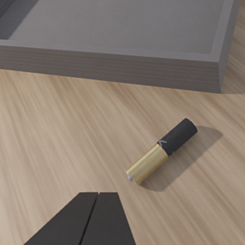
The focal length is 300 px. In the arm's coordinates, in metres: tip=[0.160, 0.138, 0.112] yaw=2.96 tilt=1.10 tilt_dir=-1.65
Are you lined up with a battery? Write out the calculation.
Battery: at (161, 151)
Where the gripper would land if lowered straight down: (136, 232)
Error right in the image: about 0.015 m
Error up in the image: about 0.036 m
Image right, in the arm's axes = (cos(yaw), sin(yaw)) = (cos(2.96), sin(2.96)) = (-0.984, 0.181)
Image up, in the arm's axes = (-sin(yaw), cos(yaw)) = (-0.181, -0.984)
Move = error right * image right + error up * image up = 0.015 * (-0.984, 0.181) + 0.036 * (-0.181, -0.984) = (-0.021, -0.033) m
Target = tip + move = (0.160, 0.138) + (-0.021, -0.033) = (0.139, 0.105) m
Length of the move = sqrt((-0.021)^2 + (-0.033)^2) = 0.039 m
Lined up (within 0.02 m)? 0.039 >= 0.02, so no
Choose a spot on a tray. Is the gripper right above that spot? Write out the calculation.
Tray: at (111, 17)
Where the gripper would land if lowered straight down: (136, 232)
Error right in the image: about -0.027 m
Error up in the image: about 0.166 m
Image right, in the arm's axes = (cos(yaw), sin(yaw)) = (cos(2.96), sin(2.96)) = (-0.984, 0.181)
Image up, in the arm's axes = (-sin(yaw), cos(yaw)) = (-0.181, -0.984)
Move = error right * image right + error up * image up = -0.027 * (-0.984, 0.181) + 0.166 * (-0.181, -0.984) = (-0.003, -0.168) m
Target = tip + move = (0.160, 0.138) + (-0.003, -0.168) = (0.157, -0.030) m
Length of the move = sqrt((-0.003)^2 + (-0.168)^2) = 0.168 m
Lined up (within 0.02 m)? 0.168 >= 0.02, so no
